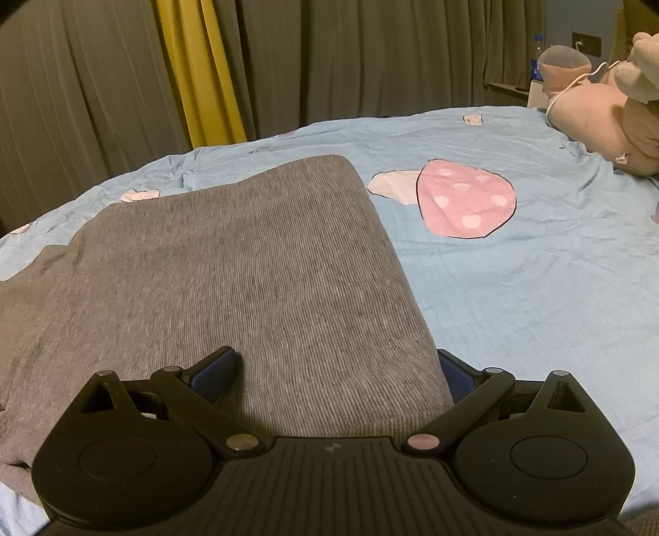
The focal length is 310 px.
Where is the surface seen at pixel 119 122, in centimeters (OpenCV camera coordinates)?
(-79.7, -61.4, 81.2)

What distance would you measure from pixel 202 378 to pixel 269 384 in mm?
35

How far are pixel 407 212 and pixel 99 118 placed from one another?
1232 mm

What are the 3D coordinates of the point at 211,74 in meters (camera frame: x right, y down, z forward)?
(-0.412, -0.716, 0.794)

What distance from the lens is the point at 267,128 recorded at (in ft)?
3.297

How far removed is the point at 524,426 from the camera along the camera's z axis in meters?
0.056

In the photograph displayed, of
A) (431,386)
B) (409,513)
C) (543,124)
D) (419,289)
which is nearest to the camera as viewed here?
(409,513)

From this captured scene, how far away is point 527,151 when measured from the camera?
0.314m

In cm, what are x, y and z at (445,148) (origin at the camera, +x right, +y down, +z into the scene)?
(13.7, -17.2, 33.4)

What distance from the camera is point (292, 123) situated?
3.300 ft

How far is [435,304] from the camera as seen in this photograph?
177mm

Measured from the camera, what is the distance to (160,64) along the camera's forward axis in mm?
722

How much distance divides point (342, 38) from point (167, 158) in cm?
79.3

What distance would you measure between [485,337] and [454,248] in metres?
0.077

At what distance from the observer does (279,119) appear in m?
0.992

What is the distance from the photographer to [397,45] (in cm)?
84.4

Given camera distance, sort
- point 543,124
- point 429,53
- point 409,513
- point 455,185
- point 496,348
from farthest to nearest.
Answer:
point 429,53
point 543,124
point 455,185
point 496,348
point 409,513

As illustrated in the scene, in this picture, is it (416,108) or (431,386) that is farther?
(416,108)

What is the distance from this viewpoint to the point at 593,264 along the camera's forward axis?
0.560 ft

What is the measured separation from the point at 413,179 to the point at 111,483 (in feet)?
0.991

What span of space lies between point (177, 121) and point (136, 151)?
207 millimetres

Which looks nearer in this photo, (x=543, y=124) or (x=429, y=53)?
(x=543, y=124)
